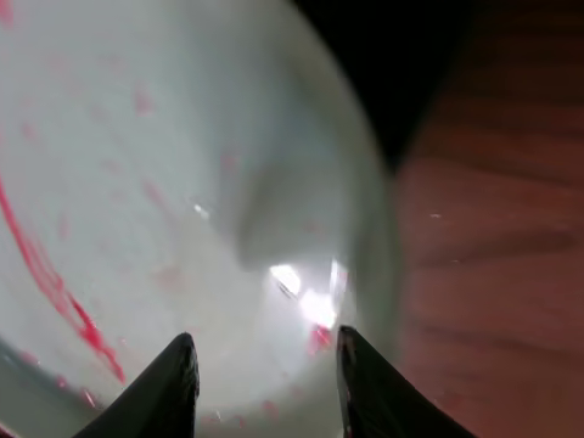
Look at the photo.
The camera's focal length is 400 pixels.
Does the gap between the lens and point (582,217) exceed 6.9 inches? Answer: No.
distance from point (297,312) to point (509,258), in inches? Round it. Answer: 3 inches.
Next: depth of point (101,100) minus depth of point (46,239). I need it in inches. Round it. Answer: -1 inch.
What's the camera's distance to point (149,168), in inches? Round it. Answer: 4 inches.
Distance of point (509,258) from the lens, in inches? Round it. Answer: 5 inches.
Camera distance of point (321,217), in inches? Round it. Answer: 4 inches.
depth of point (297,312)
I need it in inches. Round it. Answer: 5 inches.
